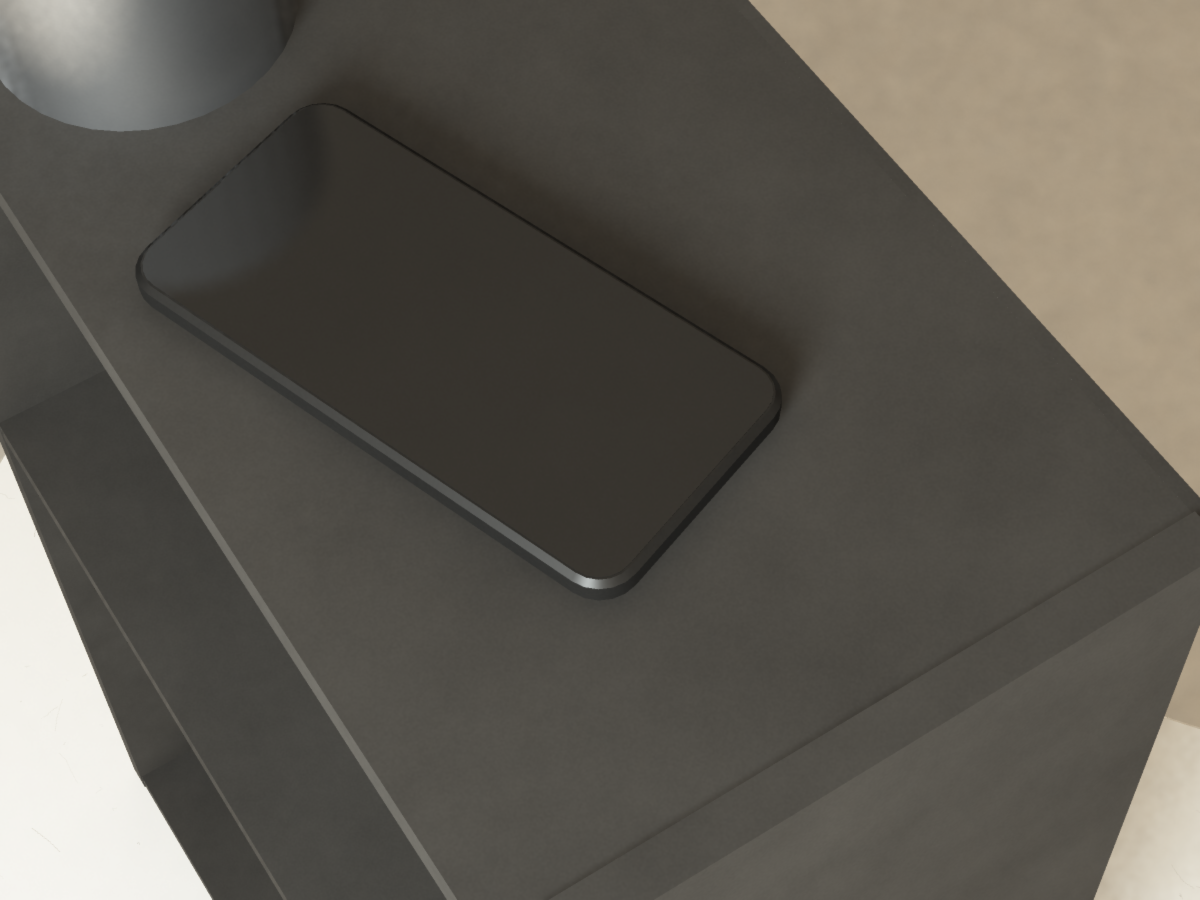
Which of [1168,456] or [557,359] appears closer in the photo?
[557,359]

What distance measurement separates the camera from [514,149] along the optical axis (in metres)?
0.614

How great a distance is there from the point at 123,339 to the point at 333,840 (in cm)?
31.7

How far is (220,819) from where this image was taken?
120.8 cm

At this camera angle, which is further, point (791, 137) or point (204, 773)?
point (204, 773)

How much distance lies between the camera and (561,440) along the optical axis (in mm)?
558

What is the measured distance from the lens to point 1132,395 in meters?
2.453

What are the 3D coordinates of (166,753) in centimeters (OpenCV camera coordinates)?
(-21.2, 14.9, 121.7)

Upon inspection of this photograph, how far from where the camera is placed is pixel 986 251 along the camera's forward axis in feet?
8.371

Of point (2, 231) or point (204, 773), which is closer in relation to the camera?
point (2, 231)

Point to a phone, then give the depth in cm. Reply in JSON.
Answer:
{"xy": [463, 347], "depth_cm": 57.2}

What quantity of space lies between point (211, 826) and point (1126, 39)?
5.885ft

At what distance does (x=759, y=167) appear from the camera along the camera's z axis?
61.0 cm

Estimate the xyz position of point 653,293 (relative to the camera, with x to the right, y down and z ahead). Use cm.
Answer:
(1.3, -3.7, 59.0)

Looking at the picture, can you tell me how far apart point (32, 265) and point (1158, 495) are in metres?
0.481

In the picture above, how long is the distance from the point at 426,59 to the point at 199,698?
334 mm

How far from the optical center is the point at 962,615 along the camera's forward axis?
54.1 cm

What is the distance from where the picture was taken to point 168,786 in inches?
47.94
